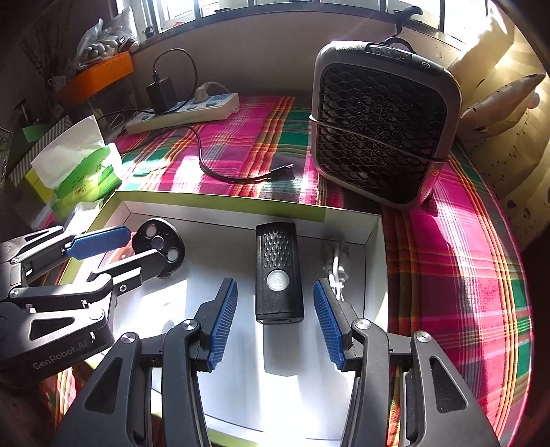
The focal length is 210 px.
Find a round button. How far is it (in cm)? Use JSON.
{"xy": [279, 271], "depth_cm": 12.4}
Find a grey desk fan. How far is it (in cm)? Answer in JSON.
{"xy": [382, 137], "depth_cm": 12.7}
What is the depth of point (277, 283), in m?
0.119
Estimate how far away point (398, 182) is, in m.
0.141
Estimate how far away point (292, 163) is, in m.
0.218
